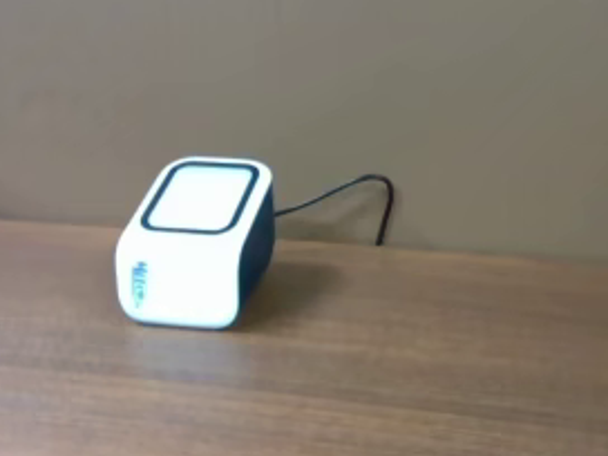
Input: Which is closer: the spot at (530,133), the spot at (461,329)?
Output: the spot at (461,329)
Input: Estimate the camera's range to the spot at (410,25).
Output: 562mm
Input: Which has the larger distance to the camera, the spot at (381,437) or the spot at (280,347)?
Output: the spot at (280,347)
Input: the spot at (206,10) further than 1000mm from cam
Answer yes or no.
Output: no
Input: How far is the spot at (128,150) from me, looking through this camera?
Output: 681mm
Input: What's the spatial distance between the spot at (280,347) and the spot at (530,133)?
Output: 260mm
